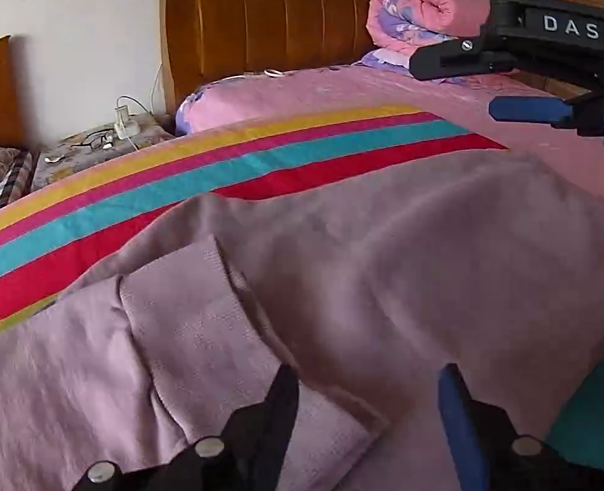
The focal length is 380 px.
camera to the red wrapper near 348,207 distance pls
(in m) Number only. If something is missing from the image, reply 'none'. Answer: none
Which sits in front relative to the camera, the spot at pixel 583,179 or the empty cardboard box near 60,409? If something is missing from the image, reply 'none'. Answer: none
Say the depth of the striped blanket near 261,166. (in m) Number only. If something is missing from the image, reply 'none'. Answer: 0.42
